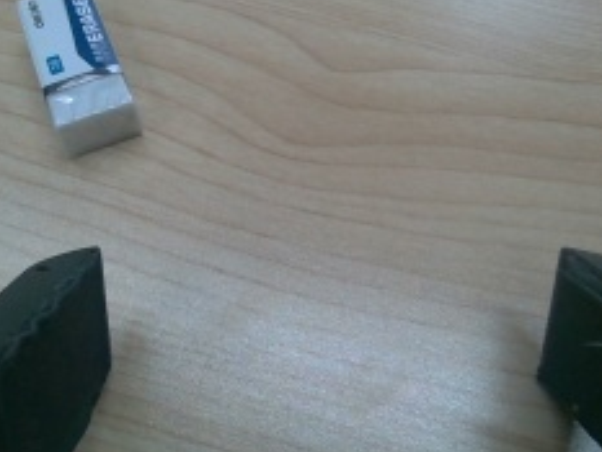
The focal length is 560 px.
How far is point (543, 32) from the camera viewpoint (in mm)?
148

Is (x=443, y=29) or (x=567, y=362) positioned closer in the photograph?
(x=567, y=362)

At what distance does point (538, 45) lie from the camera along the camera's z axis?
14.6 cm

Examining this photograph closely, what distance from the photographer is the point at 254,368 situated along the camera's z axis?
101 millimetres

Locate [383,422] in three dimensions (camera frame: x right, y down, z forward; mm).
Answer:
(14, 34, 97)

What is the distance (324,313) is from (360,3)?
0.089 meters

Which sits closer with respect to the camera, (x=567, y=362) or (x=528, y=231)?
(x=567, y=362)

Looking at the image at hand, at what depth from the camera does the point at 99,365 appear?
88 mm

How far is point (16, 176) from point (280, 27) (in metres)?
0.074

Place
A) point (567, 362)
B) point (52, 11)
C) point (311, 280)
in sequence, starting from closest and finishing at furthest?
point (567, 362) < point (311, 280) < point (52, 11)

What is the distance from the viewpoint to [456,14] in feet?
0.495

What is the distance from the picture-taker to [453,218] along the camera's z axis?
0.388 ft

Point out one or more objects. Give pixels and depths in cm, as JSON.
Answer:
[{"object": "eraser", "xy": [78, 65], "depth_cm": 12.2}]

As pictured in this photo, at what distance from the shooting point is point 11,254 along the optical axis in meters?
0.110

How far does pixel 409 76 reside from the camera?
0.139 meters

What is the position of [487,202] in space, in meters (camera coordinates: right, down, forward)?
(0.039, -0.005, 0.121)

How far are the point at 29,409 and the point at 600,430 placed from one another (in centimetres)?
7.5

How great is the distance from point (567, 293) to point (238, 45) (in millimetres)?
98
